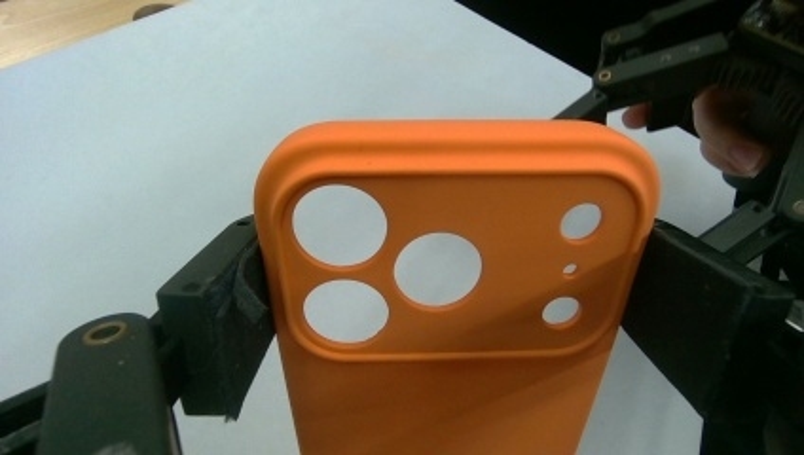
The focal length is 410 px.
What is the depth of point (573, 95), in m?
0.417
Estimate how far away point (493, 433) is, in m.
0.093
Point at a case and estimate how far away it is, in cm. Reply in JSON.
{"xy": [456, 378], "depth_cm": 8.4}
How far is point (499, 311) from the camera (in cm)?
7.7
